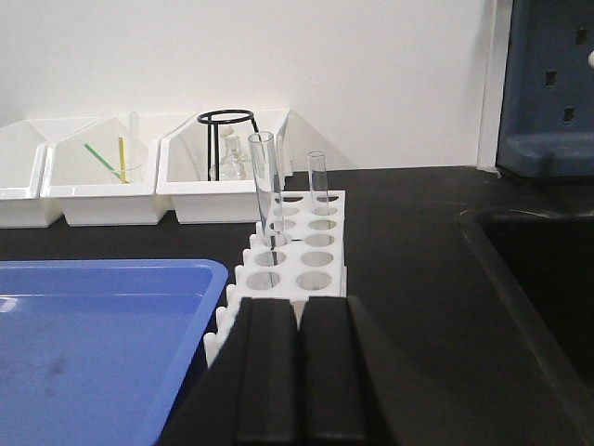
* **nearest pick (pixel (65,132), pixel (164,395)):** pixel (164,395)
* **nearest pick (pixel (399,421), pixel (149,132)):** pixel (399,421)
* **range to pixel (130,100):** 785mm
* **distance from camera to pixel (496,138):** 744mm
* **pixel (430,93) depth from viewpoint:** 740mm
